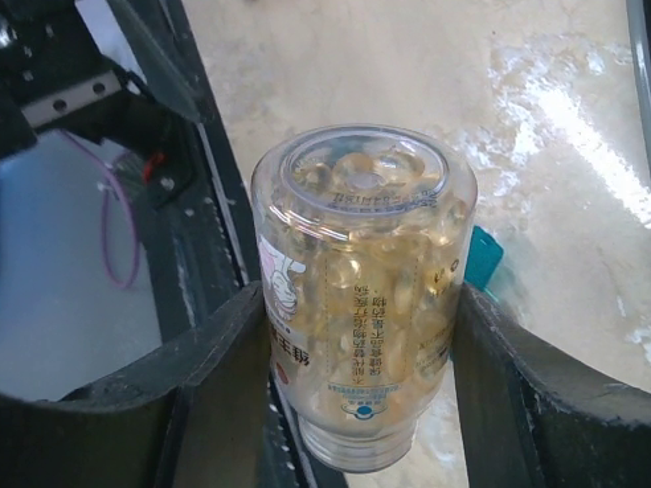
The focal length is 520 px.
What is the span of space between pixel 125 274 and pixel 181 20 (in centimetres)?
35.9

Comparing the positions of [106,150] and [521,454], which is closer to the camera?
[521,454]

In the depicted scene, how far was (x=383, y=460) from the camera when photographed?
0.15 meters

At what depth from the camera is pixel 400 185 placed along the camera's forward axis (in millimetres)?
108

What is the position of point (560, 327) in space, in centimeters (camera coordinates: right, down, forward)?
(14.7, 5.2, 31.5)

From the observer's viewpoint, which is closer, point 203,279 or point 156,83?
point 156,83

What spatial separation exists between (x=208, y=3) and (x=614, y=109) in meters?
0.55

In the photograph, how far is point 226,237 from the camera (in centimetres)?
53.5

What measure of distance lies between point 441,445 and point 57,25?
325 millimetres

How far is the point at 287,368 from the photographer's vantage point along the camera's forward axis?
127mm

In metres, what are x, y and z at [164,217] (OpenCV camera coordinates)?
(-0.179, -0.030, 0.598)

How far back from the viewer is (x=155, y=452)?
0.214 feet

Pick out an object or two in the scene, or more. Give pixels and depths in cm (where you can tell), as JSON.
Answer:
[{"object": "small clear bottle", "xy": [361, 290]}, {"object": "strip", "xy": [482, 261], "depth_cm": 31.9}]

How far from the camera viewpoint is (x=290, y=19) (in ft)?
1.87

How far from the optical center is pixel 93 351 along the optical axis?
2.007 ft

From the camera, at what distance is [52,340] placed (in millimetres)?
674

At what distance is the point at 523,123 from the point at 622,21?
95mm
